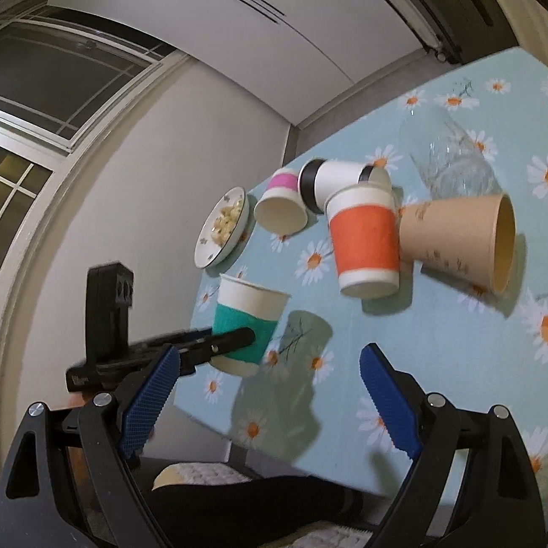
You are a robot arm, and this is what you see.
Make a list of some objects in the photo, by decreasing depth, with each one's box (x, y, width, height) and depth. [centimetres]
white bowl: [194, 187, 56, 82], 60.5 cm
pink and white cup: [254, 168, 54, 68], 35.2 cm
black and white cup: [298, 158, 94, 56], 26.9 cm
orange and white cup: [326, 183, 74, 117], 20.7 cm
clear plastic cup: [400, 105, 102, 94], 14.7 cm
brown paper cup: [400, 194, 116, 99], 12.3 cm

